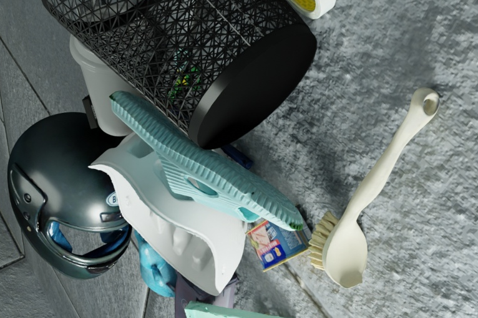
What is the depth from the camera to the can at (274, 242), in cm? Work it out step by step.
Edge pixels: (254, 250), (307, 226)
Actual size parallel to the image plane ≈ 7.6 cm
Apparent size = √((307 - 254)² + (250 - 226)²) = 58 px
Focal length ≈ 570 px
Distance = focal length · actual size / apparent size = 570 · 7.6 / 58 = 74.7 cm
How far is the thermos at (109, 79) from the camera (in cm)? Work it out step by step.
Edge pixels: (72, 34), (111, 135)
Actual size parallel to the image plane ≈ 17.9 cm
Apparent size = √((111 - 72)² + (135 - 34)²) = 108 px
Distance = focal length · actual size / apparent size = 570 · 17.9 / 108 = 94.5 cm
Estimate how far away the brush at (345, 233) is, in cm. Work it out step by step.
Edge pixels: (419, 88), (334, 283)
Actual size parallel to the image plane ≈ 21.7 cm
Apparent size = √((419 - 334)² + (283 - 88)²) = 213 px
Distance = focal length · actual size / apparent size = 570 · 21.7 / 213 = 58.1 cm
